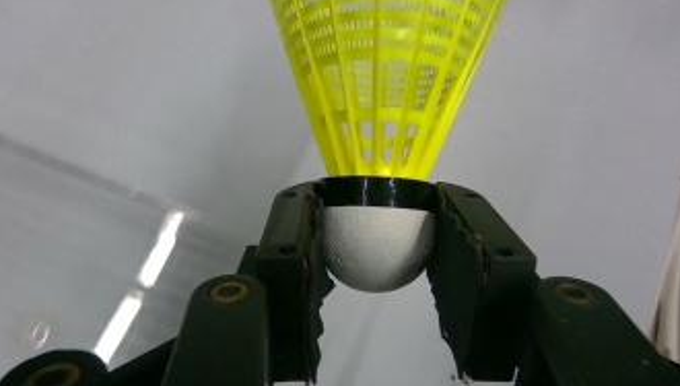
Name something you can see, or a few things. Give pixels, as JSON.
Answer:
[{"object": "mesh skirt", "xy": [388, 65]}]

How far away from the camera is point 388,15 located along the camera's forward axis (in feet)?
0.29

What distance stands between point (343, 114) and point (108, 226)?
0.653 feet

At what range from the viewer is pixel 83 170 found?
0.828ft

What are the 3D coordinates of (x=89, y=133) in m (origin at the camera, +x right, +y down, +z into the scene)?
(-0.146, -0.035, 0.258)

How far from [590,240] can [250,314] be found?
0.827 feet

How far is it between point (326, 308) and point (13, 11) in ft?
0.87

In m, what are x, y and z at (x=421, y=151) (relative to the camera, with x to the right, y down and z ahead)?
(0.018, -0.009, 0.099)

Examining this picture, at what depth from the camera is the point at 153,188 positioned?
252 mm

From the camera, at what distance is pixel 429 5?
0.293 feet

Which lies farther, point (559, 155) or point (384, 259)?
point (559, 155)

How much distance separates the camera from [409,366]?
236mm

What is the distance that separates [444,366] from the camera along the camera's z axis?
23.7 cm

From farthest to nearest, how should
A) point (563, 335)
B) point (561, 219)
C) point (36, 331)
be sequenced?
point (561, 219), point (36, 331), point (563, 335)

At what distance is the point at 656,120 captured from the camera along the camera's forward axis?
28.5cm

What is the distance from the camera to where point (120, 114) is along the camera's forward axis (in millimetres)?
263

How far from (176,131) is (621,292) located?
27.3cm

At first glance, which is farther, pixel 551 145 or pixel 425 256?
pixel 551 145
